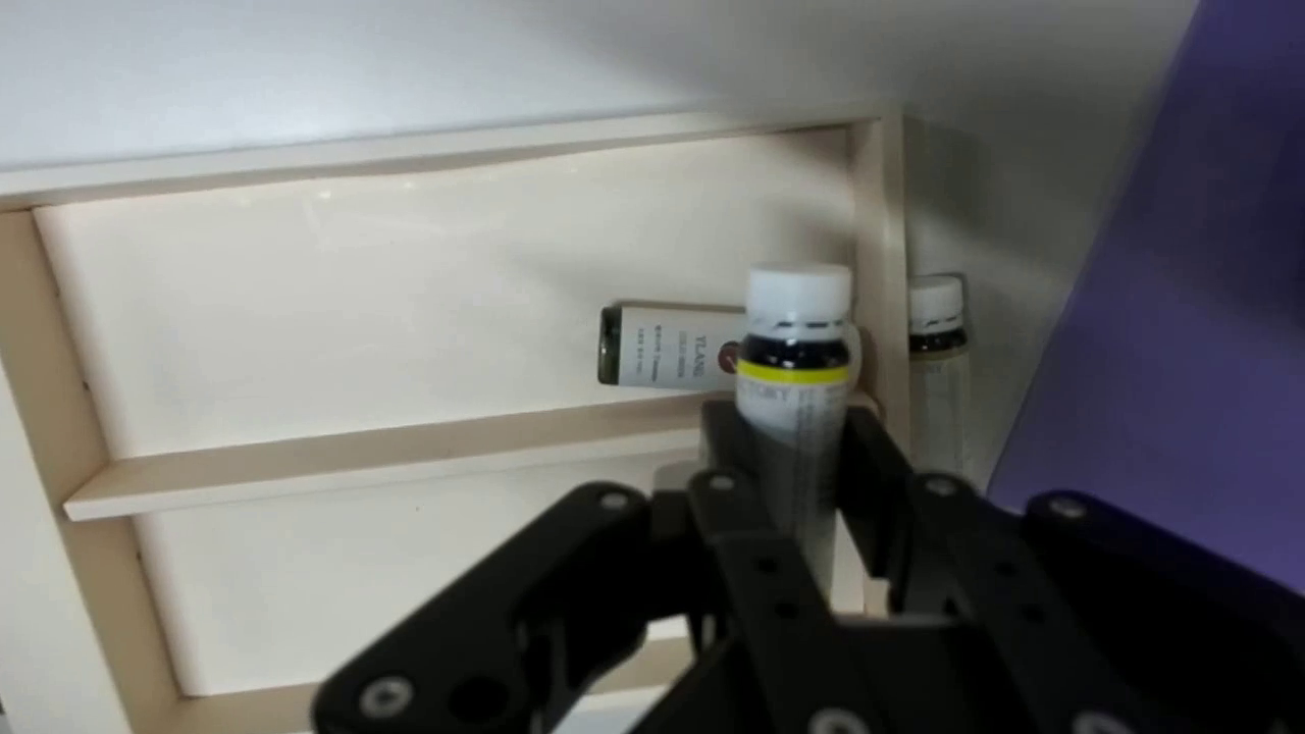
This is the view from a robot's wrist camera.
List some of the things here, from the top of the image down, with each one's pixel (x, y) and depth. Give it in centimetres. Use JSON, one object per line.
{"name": "small dark glass bottle", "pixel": [690, 348], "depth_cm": 21.6}
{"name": "small dark glass bottle", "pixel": [792, 386], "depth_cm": 15.6}
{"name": "purple board", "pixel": [1168, 387], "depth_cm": 25.3}
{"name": "wooden tray", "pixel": [256, 413], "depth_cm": 23.6}

